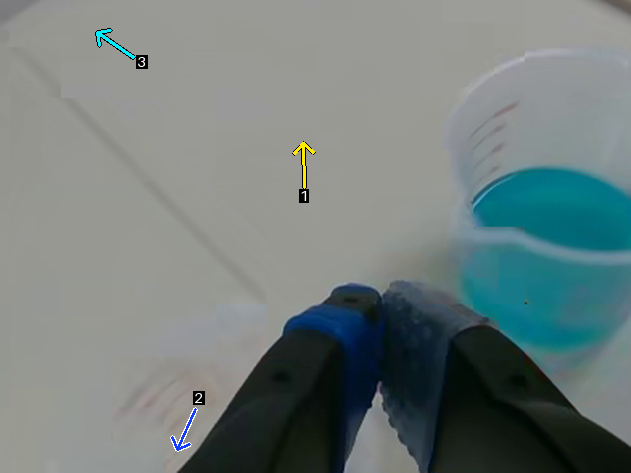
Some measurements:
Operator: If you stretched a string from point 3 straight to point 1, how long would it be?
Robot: 17.7 centimetres.
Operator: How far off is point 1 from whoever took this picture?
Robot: 34.3 centimetres.
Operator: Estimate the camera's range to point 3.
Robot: 42.2 centimetres.
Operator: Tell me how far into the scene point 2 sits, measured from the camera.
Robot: 25.7 centimetres.
